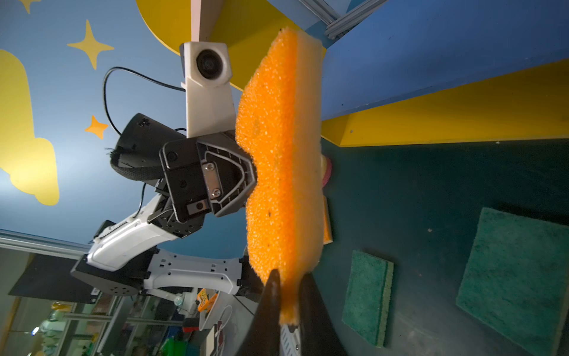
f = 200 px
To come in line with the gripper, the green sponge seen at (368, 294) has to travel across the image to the left.
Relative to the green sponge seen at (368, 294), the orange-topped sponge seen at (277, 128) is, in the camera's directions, 0.14 meters left, 0.22 meters up and 0.24 meters back.
